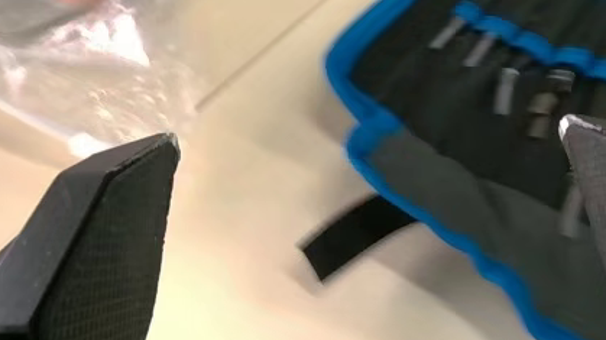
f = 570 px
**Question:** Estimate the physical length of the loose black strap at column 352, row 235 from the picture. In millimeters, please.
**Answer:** roughly 33 millimeters

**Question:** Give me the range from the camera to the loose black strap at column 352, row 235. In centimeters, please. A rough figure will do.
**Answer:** roughly 18 centimeters

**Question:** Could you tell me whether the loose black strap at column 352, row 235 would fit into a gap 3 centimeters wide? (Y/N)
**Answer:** Y

